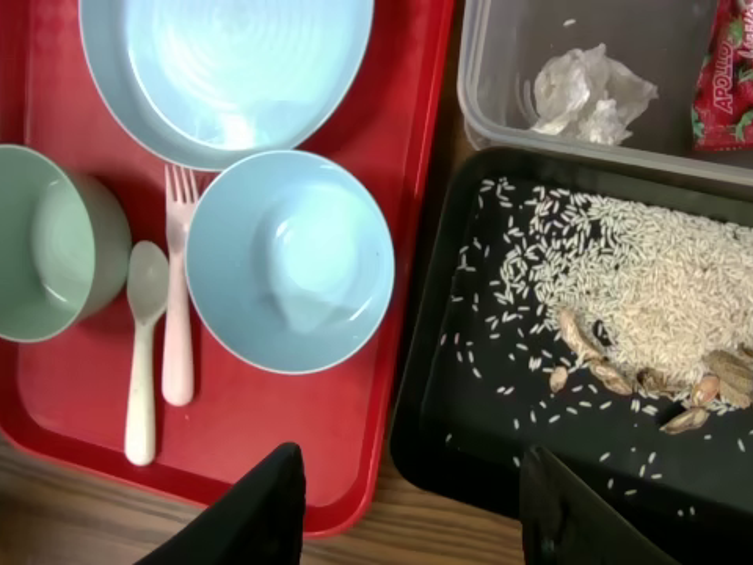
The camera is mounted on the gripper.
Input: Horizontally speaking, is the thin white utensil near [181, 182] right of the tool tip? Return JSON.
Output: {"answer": false}
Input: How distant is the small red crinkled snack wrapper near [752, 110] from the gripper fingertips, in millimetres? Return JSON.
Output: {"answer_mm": 253}
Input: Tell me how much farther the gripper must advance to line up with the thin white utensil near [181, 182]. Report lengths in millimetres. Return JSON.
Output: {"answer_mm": 244}
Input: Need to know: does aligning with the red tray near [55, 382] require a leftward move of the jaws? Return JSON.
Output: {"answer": true}
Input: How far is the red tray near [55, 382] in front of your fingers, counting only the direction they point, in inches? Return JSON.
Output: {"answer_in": 9.1}
